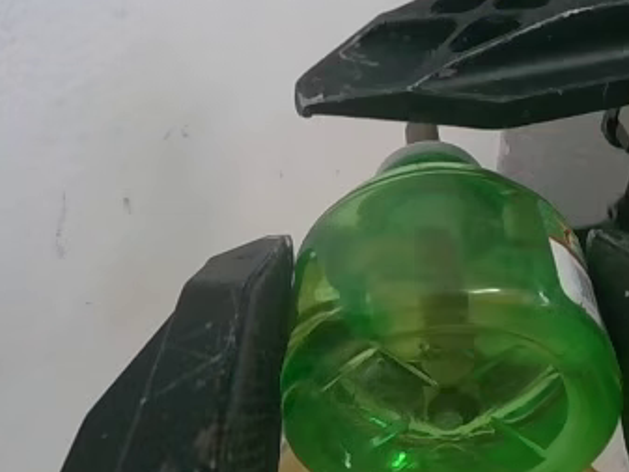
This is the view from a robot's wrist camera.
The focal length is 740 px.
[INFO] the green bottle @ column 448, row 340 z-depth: 3.3 inches
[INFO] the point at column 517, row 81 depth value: 3.8 inches
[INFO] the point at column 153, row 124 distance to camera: 15.9 inches
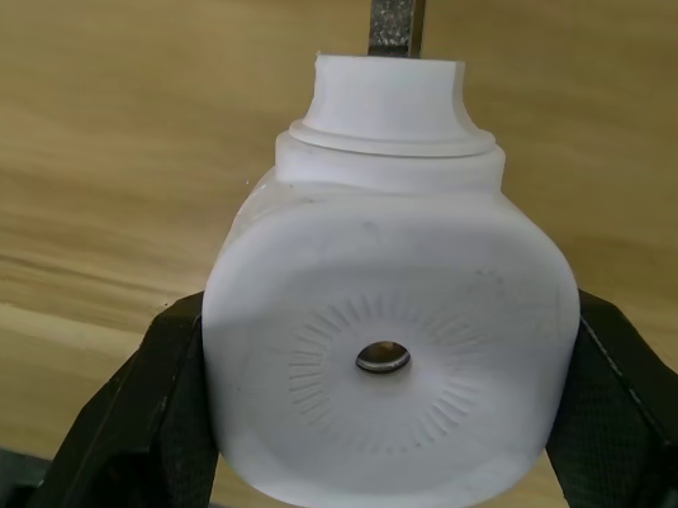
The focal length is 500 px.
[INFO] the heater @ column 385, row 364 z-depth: 3.1 inches
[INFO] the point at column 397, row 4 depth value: 2.9 inches
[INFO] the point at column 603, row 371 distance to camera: 2.7 inches
